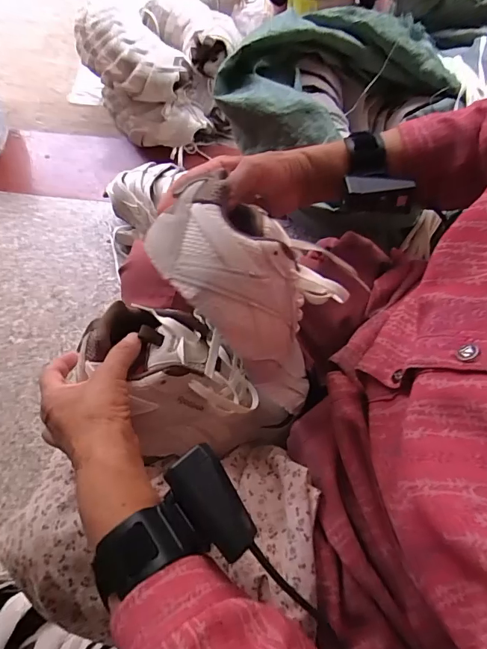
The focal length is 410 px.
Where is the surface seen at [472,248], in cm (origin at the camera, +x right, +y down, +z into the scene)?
(15.9, -5.3, 27.6)

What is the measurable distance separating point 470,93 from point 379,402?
0.618 m

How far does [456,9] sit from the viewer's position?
1.266 metres

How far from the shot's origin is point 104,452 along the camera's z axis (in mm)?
286

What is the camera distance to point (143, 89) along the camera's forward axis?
37.47 inches

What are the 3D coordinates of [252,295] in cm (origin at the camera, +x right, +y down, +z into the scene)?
(0.7, -2.2, 30.6)

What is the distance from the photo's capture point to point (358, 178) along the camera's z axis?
1.245ft

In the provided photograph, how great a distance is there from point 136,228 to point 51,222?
9.84 inches

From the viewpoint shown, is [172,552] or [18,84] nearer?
[172,552]

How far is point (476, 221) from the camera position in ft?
0.908

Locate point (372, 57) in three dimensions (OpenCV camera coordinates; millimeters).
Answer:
(220, -457, 666)

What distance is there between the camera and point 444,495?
0.216 m

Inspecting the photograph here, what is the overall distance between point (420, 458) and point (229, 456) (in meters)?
0.215

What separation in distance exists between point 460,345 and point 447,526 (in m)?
0.100

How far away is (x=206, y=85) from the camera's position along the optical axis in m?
1.057

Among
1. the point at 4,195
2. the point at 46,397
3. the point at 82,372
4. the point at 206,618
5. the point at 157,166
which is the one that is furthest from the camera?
the point at 4,195

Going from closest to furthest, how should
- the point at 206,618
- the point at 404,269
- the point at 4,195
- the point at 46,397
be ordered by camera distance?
1. the point at 206,618
2. the point at 46,397
3. the point at 404,269
4. the point at 4,195

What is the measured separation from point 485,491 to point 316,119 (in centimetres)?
55.8

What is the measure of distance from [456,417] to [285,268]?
0.516 feet

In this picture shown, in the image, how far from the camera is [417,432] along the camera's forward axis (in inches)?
9.70

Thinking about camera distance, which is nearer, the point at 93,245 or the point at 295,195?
the point at 295,195

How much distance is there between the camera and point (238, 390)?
40.7 centimetres

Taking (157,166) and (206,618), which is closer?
(206,618)
